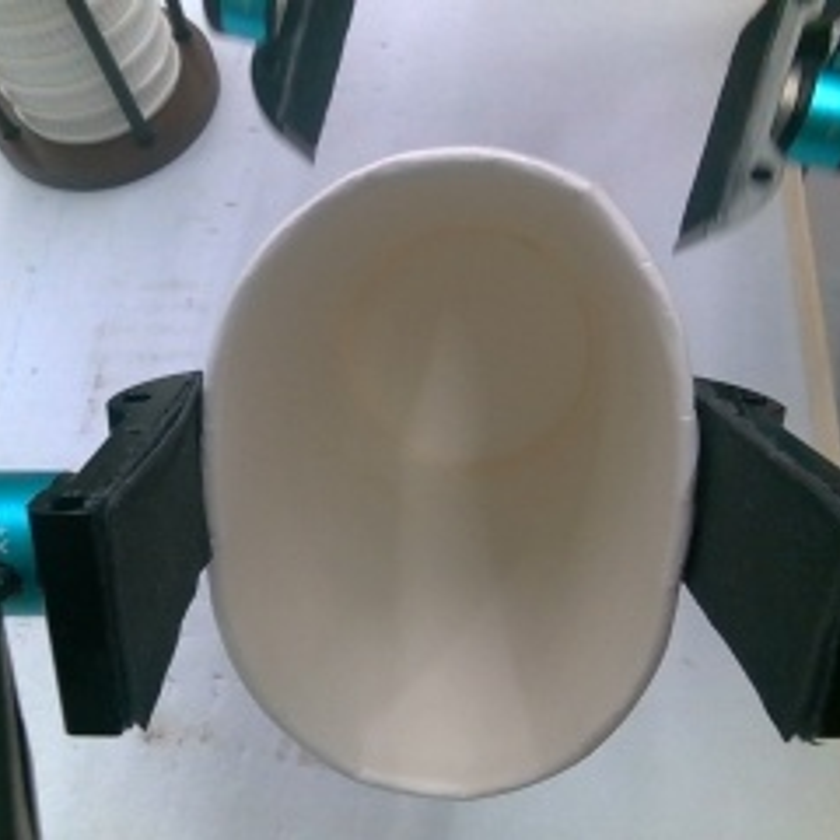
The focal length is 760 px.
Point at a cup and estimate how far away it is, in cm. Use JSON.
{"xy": [449, 509], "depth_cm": 13.0}
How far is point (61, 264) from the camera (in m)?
0.322
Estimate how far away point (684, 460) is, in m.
0.088
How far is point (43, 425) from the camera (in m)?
0.291
